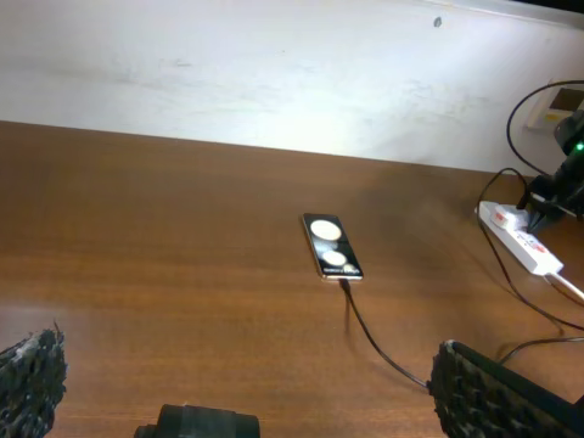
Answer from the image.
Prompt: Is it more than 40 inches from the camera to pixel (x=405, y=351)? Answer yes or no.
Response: No

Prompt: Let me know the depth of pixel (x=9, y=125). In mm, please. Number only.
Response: 780

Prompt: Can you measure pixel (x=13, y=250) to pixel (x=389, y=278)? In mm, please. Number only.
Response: 571

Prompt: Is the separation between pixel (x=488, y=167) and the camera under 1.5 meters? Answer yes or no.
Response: Yes

